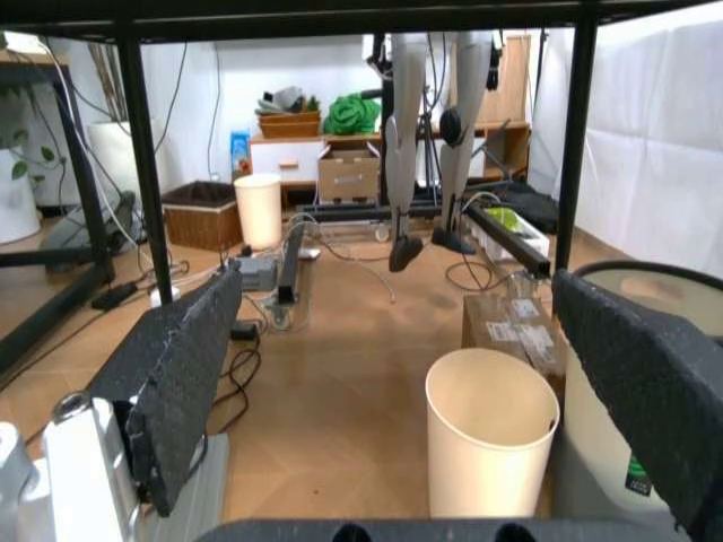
3D dist pixel (670,59) to pixel (101,76) ... 2.80 metres
depth to pixel (514,276) ... 1.43 metres
measured depth of pixel (670,59) ... 1.38 metres
pixel (628,149) camera range ... 1.58 metres
pixel (516,82) depth estimate ... 2.29 metres
distance from camera to pixel (101,76) ... 2.11 metres
